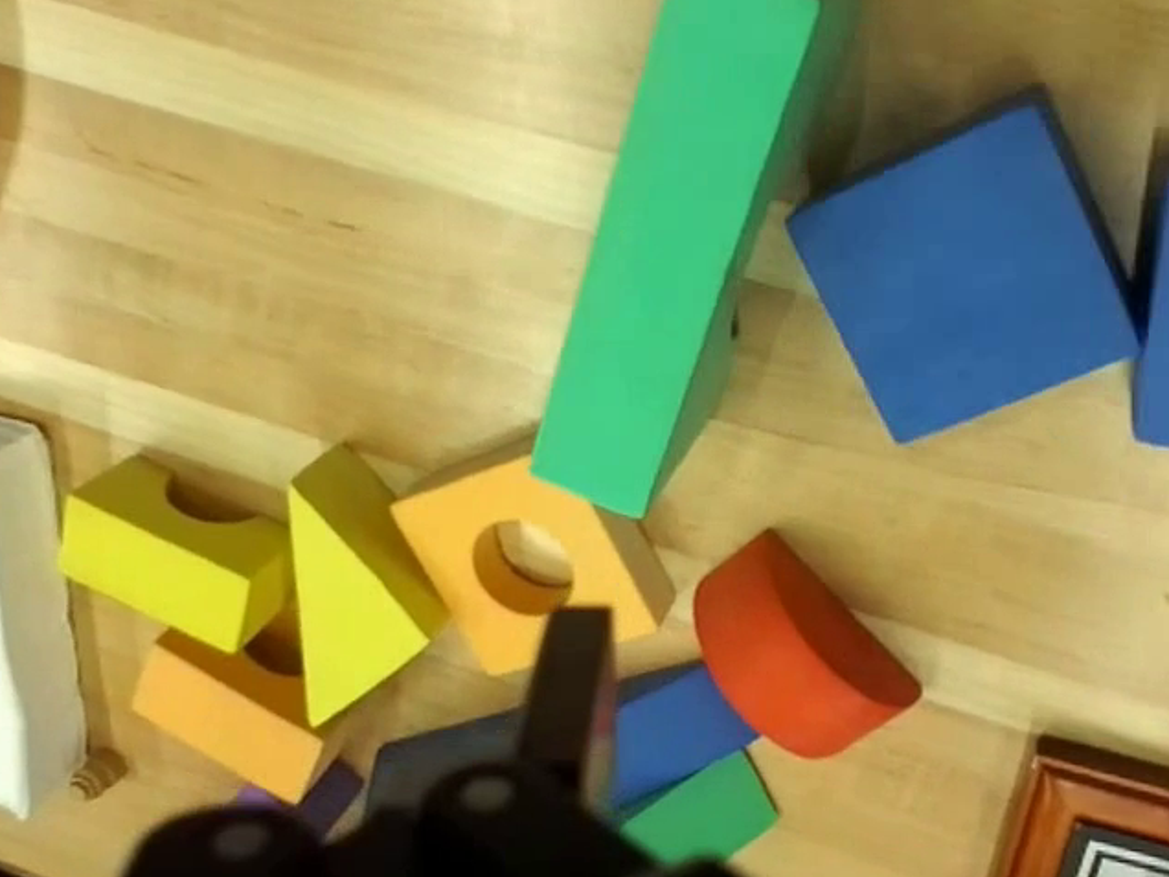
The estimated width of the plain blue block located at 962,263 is 3.0 inches.
